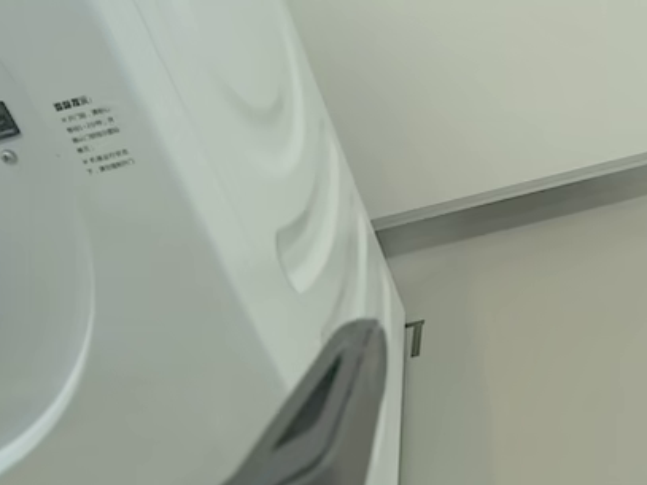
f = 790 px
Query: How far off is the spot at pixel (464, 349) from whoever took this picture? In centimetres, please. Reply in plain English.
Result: Looks like 94.7 cm.
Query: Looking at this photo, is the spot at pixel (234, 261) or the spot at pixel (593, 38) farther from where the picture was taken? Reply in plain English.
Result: The spot at pixel (593, 38), it's more distant.
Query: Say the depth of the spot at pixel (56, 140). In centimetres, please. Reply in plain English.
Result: Estimated at 50.0 cm.
